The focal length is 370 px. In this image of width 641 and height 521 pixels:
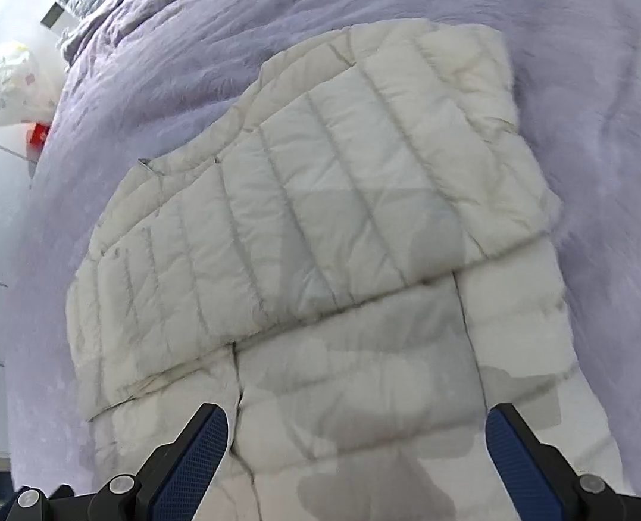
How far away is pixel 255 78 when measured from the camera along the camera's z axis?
1.128 ft

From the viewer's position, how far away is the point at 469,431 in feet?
0.424

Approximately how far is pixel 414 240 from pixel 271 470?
0.139 metres

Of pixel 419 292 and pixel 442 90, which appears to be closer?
pixel 419 292

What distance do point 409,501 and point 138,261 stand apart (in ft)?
0.943

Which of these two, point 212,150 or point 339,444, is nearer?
point 339,444

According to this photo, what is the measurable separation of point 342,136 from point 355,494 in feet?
0.654

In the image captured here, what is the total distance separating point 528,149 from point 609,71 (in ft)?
0.353

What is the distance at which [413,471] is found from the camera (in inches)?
5.28

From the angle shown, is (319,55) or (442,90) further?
(319,55)

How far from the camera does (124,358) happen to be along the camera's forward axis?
0.273 m

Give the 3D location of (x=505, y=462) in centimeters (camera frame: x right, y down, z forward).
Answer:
(5.0, 5.4, 7.9)

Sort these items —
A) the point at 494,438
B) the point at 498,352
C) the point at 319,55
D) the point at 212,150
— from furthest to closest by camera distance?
the point at 212,150 → the point at 319,55 → the point at 498,352 → the point at 494,438

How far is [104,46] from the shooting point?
2.782 ft

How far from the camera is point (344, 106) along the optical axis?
0.739ft

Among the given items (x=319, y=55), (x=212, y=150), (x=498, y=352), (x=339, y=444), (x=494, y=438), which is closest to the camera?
(x=494, y=438)

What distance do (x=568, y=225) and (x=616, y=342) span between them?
65 millimetres

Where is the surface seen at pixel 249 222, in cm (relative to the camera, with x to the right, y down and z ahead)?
(-4.8, -2.6, 24.1)

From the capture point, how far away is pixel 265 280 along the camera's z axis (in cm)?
21.5

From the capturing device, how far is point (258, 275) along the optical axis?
220mm

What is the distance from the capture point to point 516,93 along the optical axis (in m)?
0.190

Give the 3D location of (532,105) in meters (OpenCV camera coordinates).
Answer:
(0.125, -0.100, 0.182)

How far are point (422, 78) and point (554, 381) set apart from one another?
17.9cm
